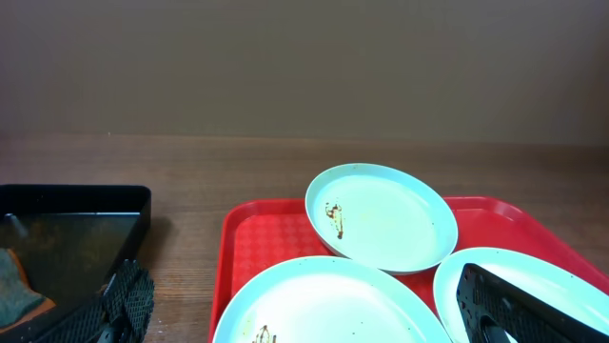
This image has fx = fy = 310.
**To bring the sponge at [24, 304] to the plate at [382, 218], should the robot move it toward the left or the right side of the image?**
right

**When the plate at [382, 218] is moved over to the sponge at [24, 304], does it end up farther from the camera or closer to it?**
closer

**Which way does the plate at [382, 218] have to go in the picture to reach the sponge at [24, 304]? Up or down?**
down

